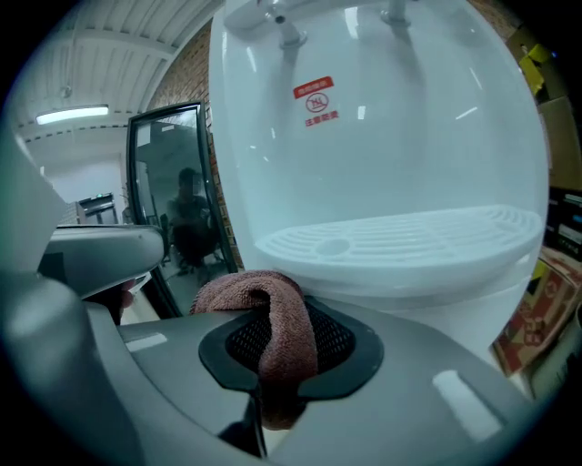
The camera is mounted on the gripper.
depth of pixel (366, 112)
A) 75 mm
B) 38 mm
A) 75 mm
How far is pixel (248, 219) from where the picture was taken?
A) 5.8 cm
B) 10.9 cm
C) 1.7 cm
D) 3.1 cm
B) 10.9 cm
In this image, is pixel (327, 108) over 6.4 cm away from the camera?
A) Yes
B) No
A) Yes
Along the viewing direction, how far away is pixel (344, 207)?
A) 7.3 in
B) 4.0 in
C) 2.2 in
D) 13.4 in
B) 4.0 in
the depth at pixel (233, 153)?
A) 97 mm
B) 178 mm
A) 97 mm
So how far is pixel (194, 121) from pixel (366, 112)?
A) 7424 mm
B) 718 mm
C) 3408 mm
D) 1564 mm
B) 718 mm
